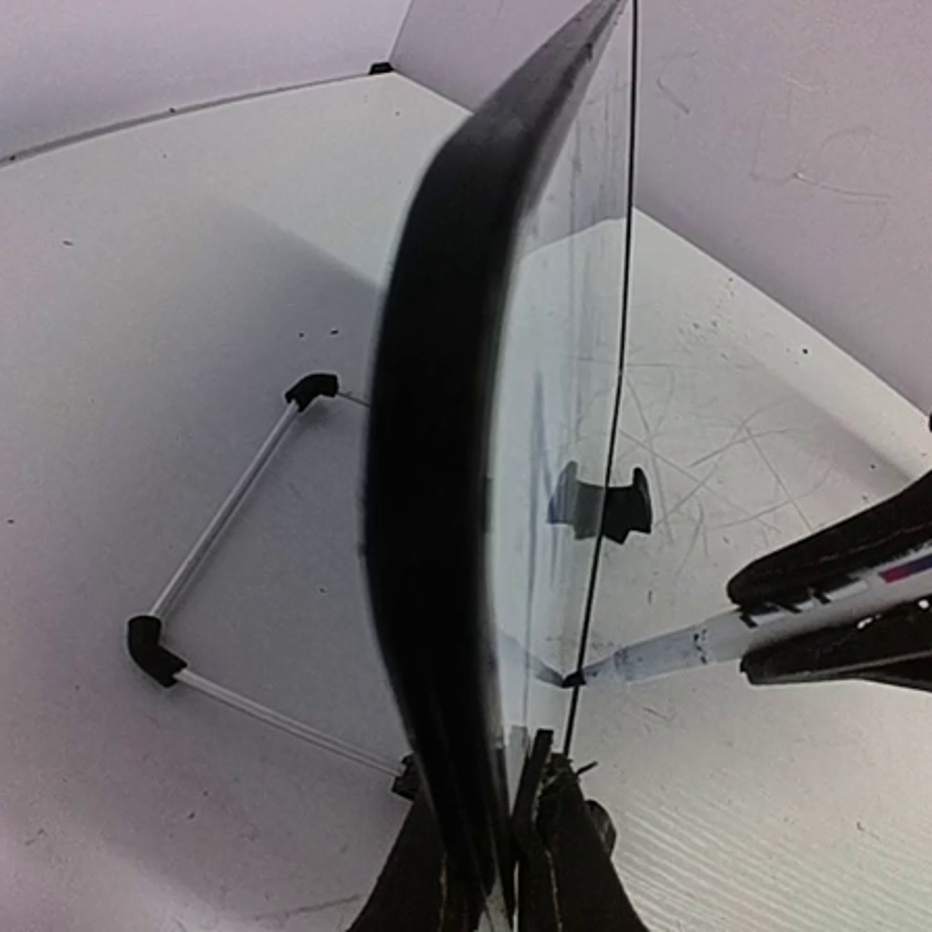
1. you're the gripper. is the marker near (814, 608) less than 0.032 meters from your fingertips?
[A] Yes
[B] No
[B] No
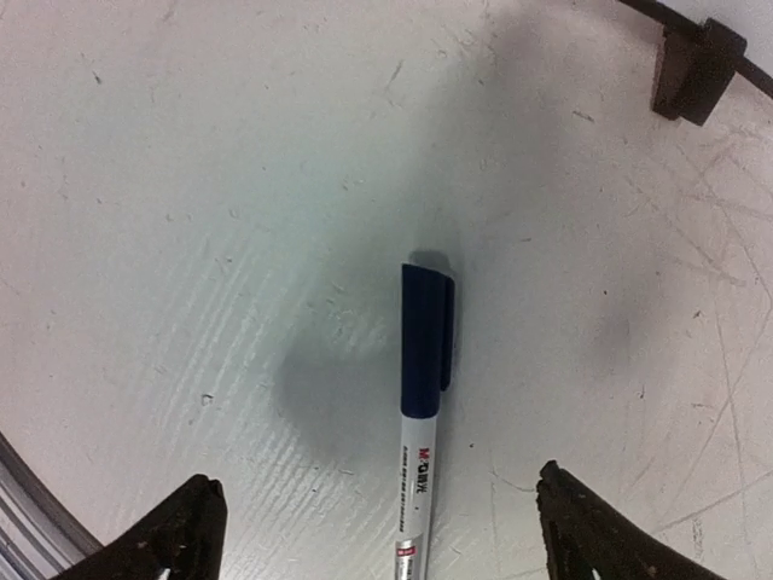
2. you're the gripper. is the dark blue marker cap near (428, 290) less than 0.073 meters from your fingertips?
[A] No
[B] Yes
[B] Yes
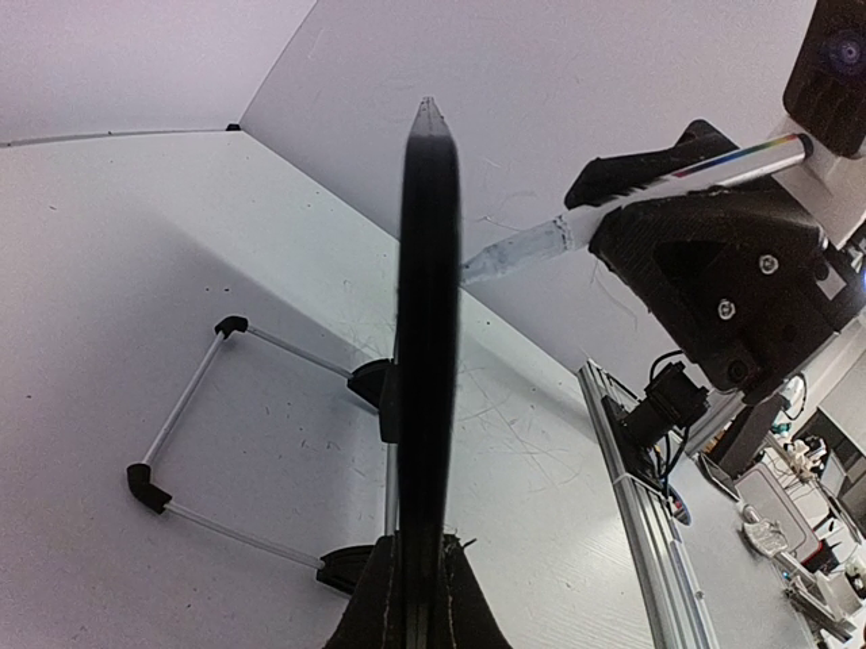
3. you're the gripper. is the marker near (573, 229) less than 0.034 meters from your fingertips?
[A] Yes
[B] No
[B] No
